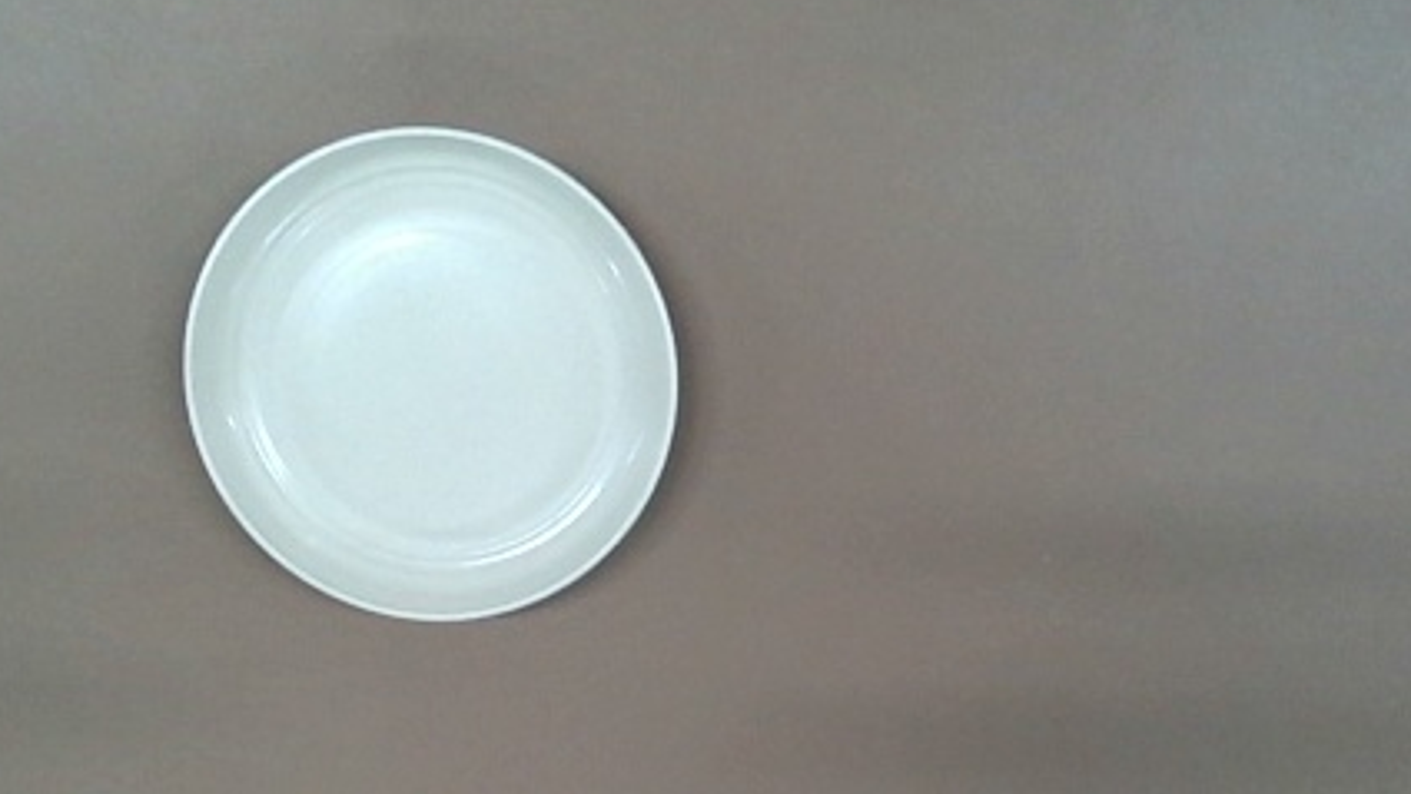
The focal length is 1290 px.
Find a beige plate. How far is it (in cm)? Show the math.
Pixel: (436, 377)
Opposite edges: (431, 127), (431, 622)
Size in the image = 622 − 127 = 495 px
True size ≈ 20.0 cm
Depth = focal length × true size ÷ size in the image = 1290 × 20.0 ÷ 495 = 52.1 cm
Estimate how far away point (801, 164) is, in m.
0.518
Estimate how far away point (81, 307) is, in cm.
53.1
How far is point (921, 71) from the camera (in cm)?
50.8
